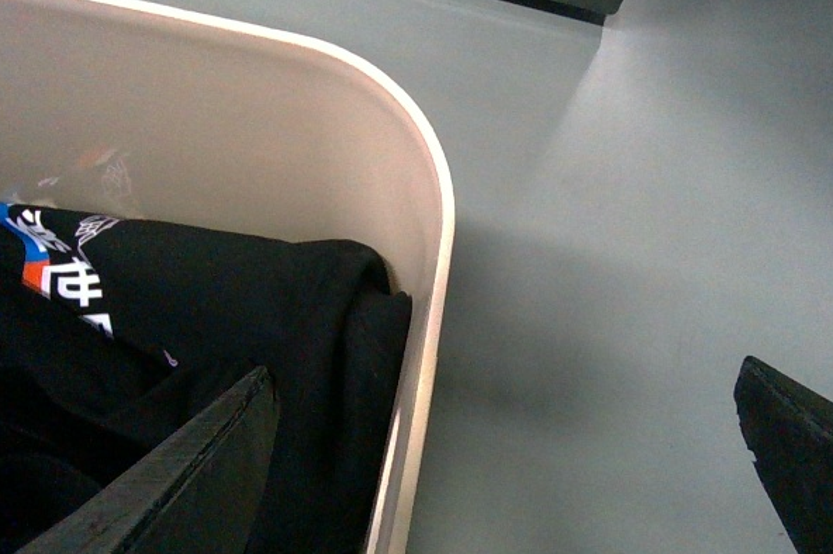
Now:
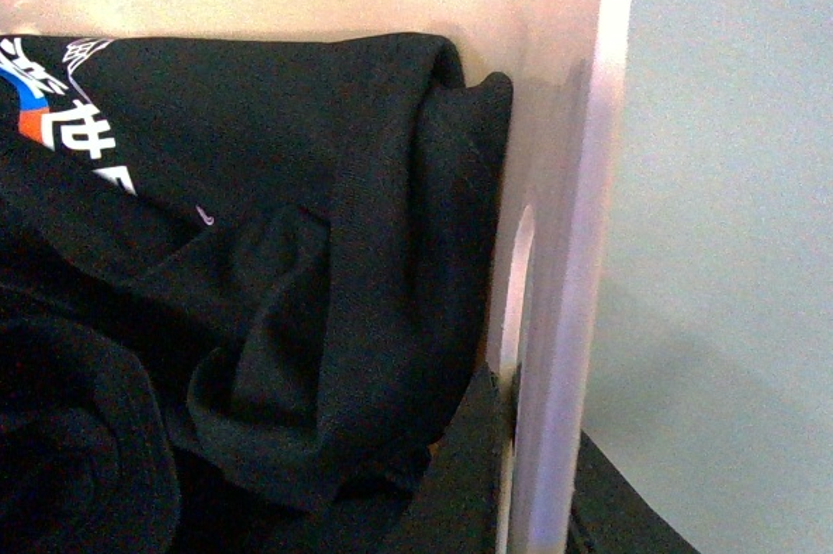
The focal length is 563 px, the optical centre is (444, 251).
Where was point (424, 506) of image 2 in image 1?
on the gripper
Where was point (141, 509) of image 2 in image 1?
out of view
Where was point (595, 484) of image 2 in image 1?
on the gripper
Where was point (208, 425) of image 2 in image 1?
out of view
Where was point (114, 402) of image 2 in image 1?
out of view
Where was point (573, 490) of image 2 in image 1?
on the gripper
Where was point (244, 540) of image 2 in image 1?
out of view
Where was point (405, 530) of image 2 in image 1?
on the gripper
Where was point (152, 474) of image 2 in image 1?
out of view
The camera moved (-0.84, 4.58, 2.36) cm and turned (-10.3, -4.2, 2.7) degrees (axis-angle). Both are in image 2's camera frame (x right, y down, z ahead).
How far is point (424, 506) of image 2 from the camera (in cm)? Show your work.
In image 1: it moves with the camera, so can't triangulate
Depth by eye ≈ 6.8 cm
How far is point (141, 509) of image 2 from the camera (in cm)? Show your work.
In image 1: out of view, so can't triangulate
Depth by eye ≈ 18.4 cm
